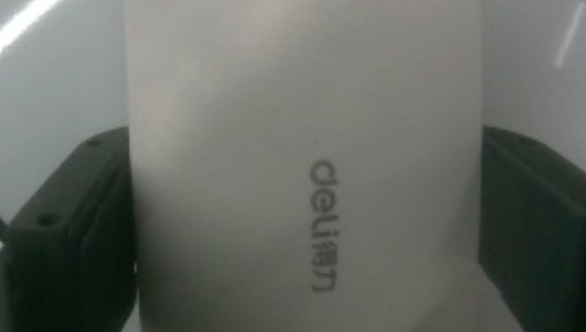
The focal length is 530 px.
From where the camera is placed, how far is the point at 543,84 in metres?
0.128

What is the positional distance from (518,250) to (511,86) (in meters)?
0.053

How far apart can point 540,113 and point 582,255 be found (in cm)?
6.6

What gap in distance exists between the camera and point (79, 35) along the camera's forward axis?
103mm

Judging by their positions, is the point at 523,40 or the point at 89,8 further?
the point at 523,40

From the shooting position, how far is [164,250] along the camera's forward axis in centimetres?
9.0

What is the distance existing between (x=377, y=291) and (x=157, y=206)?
0.041 meters

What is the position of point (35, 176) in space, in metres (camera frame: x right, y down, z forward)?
(-0.054, 0.002, 0.107)

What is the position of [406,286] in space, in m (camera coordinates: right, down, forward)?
(0.020, 0.021, 0.097)

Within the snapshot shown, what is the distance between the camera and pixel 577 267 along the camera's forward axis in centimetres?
7.2

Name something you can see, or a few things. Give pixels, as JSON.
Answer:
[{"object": "white eraser", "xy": [299, 140]}]

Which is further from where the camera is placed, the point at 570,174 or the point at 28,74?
the point at 28,74

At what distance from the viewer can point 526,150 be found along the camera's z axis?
9.0cm

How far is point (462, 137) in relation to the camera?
0.095m

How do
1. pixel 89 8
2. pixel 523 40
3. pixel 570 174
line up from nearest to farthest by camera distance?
pixel 570 174 < pixel 89 8 < pixel 523 40

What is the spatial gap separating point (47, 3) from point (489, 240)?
9.5 centimetres

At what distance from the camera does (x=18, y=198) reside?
0.107 m

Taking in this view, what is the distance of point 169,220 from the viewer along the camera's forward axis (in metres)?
0.089
